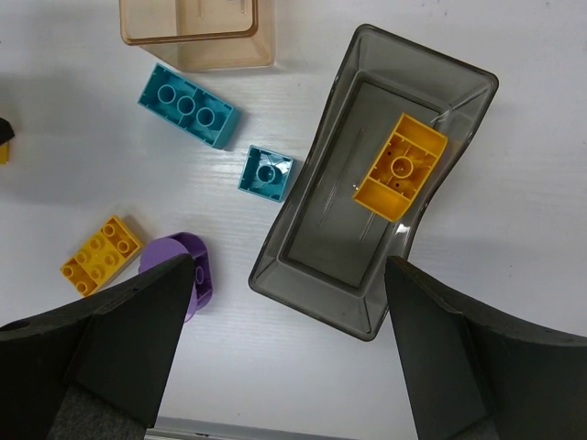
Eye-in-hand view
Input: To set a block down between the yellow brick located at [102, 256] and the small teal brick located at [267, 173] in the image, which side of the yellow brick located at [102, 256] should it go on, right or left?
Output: Right.
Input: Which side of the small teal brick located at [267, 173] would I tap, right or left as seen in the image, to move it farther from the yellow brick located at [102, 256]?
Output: Left.
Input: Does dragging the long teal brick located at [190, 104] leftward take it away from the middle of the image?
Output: Yes.
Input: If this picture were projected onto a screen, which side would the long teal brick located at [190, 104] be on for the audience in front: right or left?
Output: Left.
